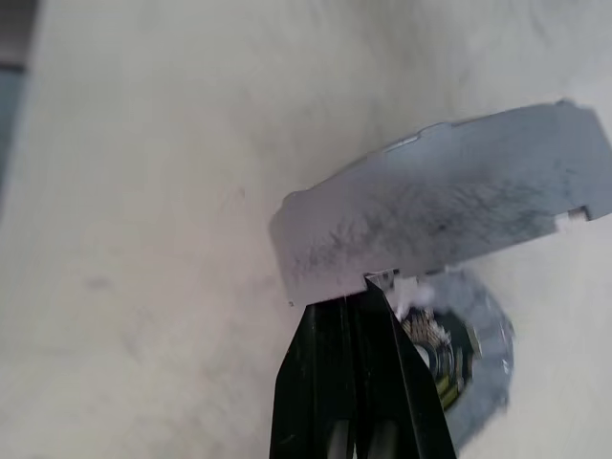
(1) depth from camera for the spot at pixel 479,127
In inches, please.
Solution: 2.8 inches
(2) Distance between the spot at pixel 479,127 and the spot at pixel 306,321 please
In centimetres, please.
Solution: 4.9 centimetres
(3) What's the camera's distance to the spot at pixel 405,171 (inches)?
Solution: 2.7 inches
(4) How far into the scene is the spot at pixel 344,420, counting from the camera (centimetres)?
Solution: 6.0 centimetres
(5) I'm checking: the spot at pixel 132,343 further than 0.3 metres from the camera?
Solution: No
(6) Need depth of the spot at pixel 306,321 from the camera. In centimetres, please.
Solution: 7.5 centimetres
